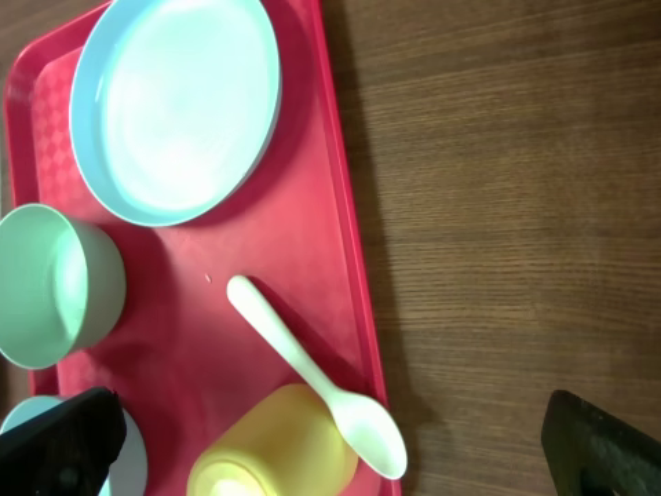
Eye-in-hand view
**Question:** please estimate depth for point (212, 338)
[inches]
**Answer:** 12 inches

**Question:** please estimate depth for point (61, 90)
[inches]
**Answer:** 15 inches

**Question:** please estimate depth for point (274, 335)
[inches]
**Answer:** 11 inches

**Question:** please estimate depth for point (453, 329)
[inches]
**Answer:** 10 inches

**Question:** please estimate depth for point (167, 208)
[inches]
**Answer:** 13 inches

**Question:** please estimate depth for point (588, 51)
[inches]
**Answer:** 9 inches

